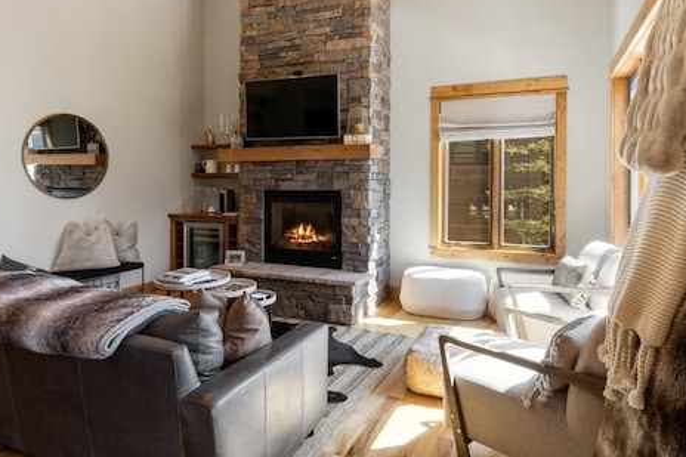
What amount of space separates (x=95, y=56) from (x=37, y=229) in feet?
6.01

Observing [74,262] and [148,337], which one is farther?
[74,262]

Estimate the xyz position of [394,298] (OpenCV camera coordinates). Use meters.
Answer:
(0.56, 0.75, 4.93)

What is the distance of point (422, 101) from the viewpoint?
4708 mm

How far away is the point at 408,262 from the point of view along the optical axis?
16.1 feet

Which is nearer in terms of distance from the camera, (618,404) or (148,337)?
(618,404)

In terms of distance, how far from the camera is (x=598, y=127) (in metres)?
4.07

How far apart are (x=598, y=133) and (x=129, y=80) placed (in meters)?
4.88

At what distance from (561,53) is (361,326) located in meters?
3.16

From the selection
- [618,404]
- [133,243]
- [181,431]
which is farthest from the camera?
[133,243]

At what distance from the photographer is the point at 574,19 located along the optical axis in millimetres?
4072

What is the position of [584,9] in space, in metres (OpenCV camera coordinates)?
(2.26, -2.04, 4.03)

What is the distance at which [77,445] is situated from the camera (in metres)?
1.86

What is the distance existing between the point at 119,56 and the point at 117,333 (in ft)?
13.9

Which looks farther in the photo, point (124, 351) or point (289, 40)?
point (289, 40)

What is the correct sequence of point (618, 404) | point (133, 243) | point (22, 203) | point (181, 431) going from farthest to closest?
point (133, 243) → point (22, 203) → point (181, 431) → point (618, 404)

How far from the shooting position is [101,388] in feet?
5.62

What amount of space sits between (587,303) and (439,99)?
2.51 meters

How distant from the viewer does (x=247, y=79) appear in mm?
4839

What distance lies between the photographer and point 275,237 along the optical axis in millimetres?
4850

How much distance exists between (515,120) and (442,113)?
0.73m

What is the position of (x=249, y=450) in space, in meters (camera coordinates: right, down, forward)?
(-0.35, 0.82, 1.73)

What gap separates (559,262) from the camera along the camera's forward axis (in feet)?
12.9
